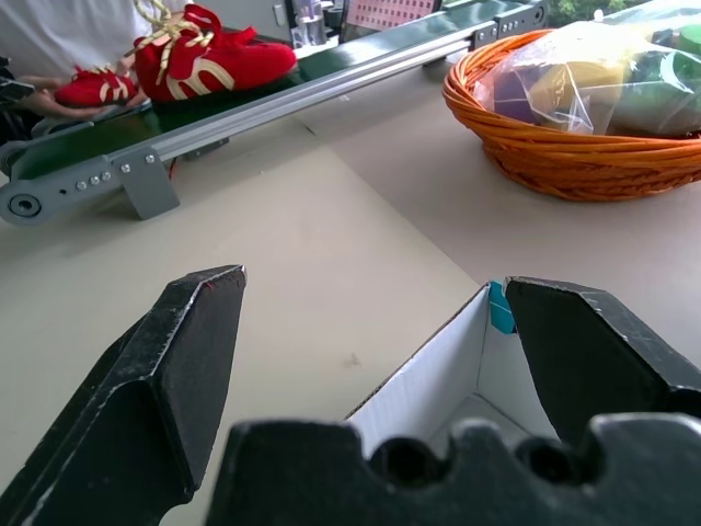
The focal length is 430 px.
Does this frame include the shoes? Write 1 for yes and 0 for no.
1

